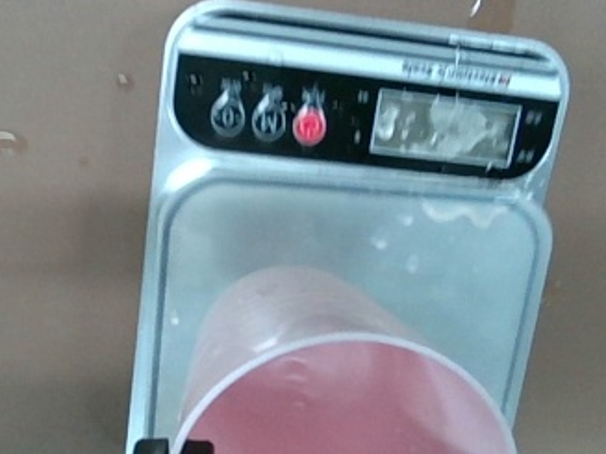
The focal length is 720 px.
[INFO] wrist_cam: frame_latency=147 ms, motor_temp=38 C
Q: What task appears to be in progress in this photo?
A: A cup appears to be being placed on or lifted from an electronic scale.
Q: Need the closer of pixel (x=564, y=204) and the scale at pixel (x=360, y=227) to the camera.
A: The scale at pixel (x=360, y=227).
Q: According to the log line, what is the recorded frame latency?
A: 147 ms
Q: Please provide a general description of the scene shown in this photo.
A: A silver electronic scale with a black control panel rests on a brown surface, and a pink cup is positioned over its weighing platform. The panel has a display and three round buttons, one of which is red. Several droplets or wet-looking spots are visible on the scale and the surrounding surface.
Q: Depth of the pink cup at pixel (x=360, y=449) from the viewer?
A: 21.8 centimeters.
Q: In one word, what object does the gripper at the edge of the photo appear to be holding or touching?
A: Cup
